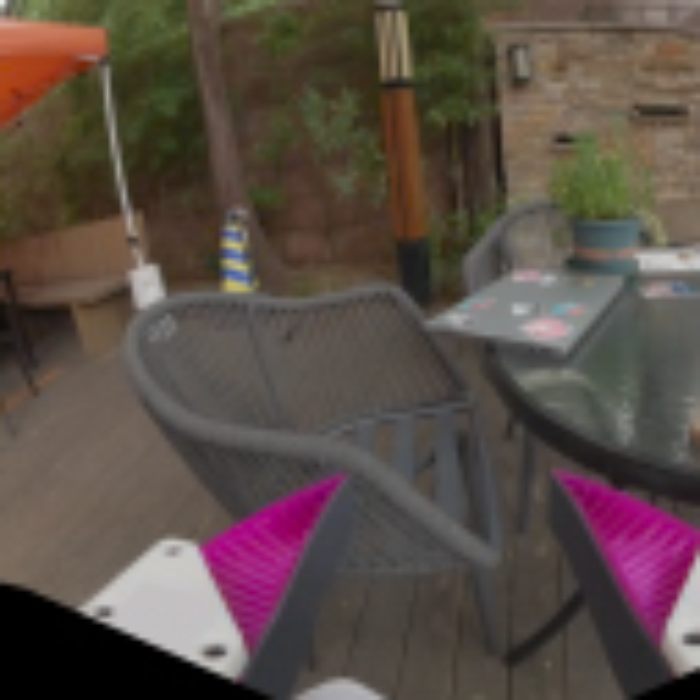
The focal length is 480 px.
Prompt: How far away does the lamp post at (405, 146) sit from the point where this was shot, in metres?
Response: about 2.52 m

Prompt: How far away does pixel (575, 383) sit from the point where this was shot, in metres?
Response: about 0.52 m

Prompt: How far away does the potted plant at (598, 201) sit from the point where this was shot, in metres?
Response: about 0.73 m

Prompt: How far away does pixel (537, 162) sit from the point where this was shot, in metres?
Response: about 3.23 m

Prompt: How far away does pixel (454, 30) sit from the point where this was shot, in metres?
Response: about 2.41 m

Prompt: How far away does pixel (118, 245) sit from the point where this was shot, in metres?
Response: about 3.16 m

